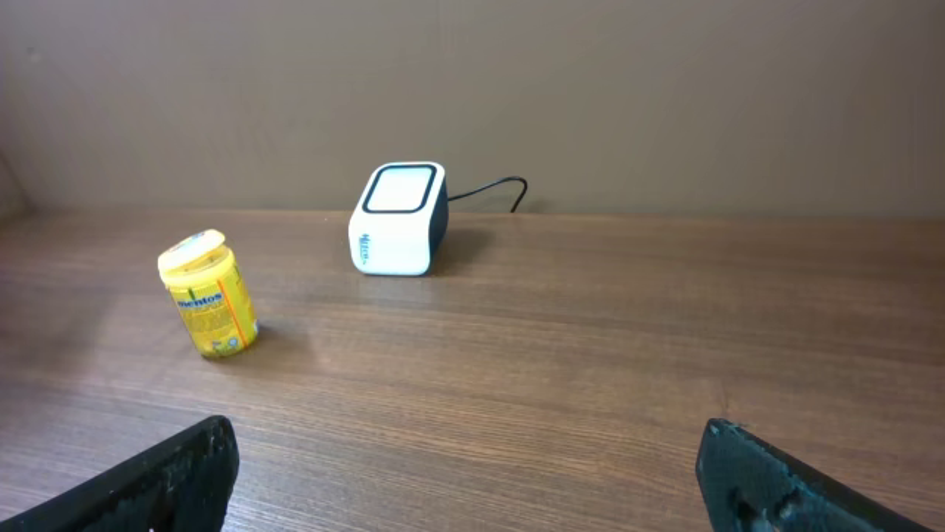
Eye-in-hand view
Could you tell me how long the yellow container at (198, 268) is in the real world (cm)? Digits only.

10.2

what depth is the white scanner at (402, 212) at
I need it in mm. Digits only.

506

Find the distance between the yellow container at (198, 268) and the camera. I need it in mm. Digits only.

382

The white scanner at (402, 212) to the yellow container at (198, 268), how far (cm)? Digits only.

20.0

